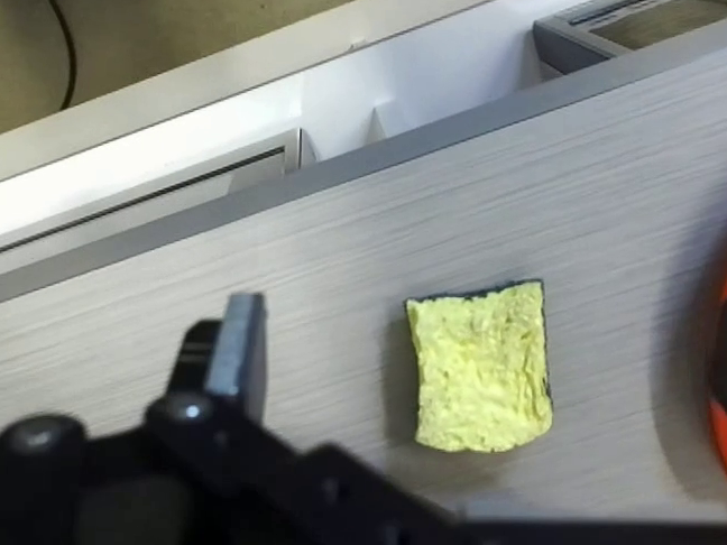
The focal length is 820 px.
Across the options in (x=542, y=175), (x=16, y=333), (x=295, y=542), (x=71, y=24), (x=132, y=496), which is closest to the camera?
(x=295, y=542)

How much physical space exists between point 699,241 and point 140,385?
22.9 centimetres

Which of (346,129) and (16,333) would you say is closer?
(16,333)

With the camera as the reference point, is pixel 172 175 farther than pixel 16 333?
Yes

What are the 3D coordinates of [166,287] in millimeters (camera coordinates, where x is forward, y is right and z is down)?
(321, -77, 6)

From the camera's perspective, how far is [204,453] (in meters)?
0.108

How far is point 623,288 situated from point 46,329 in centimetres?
23.0

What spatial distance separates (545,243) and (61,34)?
1.144m

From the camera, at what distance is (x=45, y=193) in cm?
80.5

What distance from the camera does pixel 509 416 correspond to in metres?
0.330

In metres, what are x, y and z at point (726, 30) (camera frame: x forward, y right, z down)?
(0.304, 0.133, -0.089)

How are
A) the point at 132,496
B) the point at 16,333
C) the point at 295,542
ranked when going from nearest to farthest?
1. the point at 295,542
2. the point at 132,496
3. the point at 16,333

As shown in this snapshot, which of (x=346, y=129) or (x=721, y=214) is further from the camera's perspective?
(x=346, y=129)

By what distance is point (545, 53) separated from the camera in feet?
2.353

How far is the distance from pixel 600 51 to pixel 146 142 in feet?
1.427

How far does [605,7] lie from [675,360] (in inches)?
16.17

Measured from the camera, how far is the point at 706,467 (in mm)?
366

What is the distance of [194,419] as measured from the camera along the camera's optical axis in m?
0.114

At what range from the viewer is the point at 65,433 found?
0.356 feet

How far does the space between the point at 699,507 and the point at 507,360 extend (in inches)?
5.03

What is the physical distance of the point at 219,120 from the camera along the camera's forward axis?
30.42 inches

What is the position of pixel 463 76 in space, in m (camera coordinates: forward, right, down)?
(0.754, 0.092, -0.181)

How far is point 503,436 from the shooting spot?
1.086 feet
